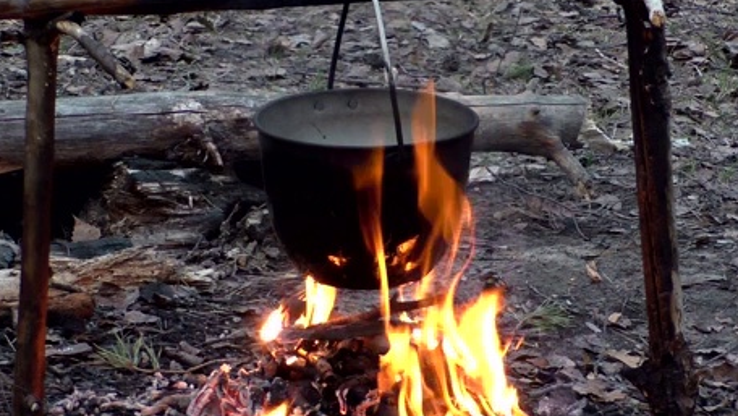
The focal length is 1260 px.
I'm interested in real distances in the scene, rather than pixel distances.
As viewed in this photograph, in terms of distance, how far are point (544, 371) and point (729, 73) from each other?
12.5ft

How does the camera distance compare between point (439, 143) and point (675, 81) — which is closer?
point (439, 143)

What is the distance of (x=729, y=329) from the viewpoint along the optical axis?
5.12m

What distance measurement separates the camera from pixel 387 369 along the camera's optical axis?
3.90 metres

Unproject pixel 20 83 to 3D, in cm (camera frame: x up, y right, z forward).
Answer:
(72, -203, 739)

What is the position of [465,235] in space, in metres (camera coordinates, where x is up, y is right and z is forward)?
(-0.13, 0.45, 5.88)

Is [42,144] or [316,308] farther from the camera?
[316,308]

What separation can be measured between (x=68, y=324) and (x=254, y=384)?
1.16 m

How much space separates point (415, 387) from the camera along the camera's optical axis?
3.80 meters

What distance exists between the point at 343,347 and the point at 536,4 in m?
5.42

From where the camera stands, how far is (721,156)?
6836 mm

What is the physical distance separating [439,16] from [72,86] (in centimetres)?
261

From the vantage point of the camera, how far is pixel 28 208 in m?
3.52

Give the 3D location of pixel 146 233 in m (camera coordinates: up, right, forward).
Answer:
(-0.12, -1.00, 5.70)

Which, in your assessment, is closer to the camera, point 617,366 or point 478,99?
point 617,366

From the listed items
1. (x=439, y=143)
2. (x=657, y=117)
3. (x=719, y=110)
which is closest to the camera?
(x=439, y=143)

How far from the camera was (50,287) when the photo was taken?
5.00 m

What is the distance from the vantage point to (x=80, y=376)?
4.62 metres

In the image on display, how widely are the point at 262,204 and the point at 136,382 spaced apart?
1.51 metres

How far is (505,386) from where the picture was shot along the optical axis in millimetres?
4128

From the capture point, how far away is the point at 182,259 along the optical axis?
560cm

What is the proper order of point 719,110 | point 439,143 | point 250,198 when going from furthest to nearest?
point 719,110
point 250,198
point 439,143

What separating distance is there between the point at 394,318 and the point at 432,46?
172 inches
